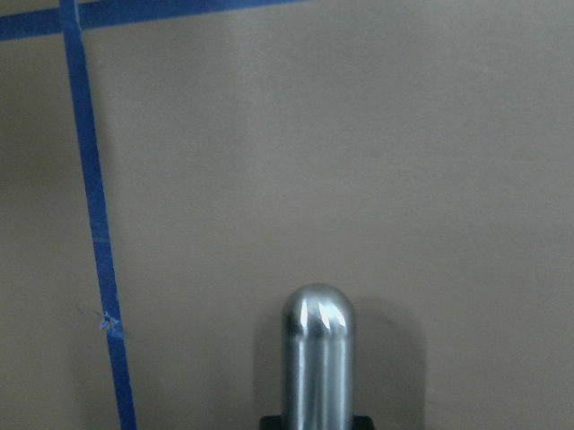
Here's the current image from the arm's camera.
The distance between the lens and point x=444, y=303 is 151mm.
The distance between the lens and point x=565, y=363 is 144mm.
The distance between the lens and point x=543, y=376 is 147mm.
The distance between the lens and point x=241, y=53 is 153mm.
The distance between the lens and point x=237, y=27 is 151mm.
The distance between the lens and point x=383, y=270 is 155mm.
